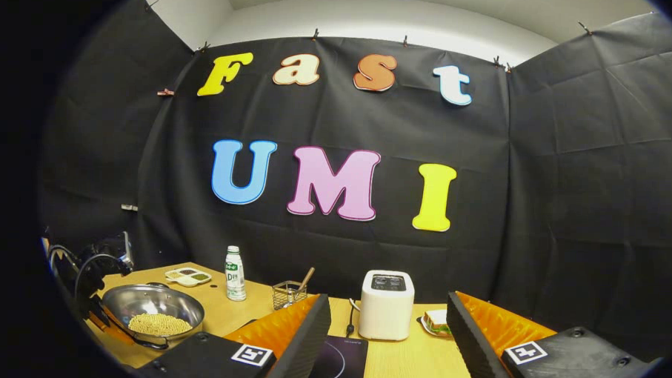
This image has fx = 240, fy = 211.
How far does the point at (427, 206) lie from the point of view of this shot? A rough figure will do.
Around 94 centimetres.
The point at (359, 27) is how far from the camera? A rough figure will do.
Around 117 centimetres.
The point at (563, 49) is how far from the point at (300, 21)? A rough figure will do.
Around 154 centimetres.
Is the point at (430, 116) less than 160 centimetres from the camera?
Yes.
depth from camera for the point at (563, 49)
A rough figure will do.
Around 54 centimetres.
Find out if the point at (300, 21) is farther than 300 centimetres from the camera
No.
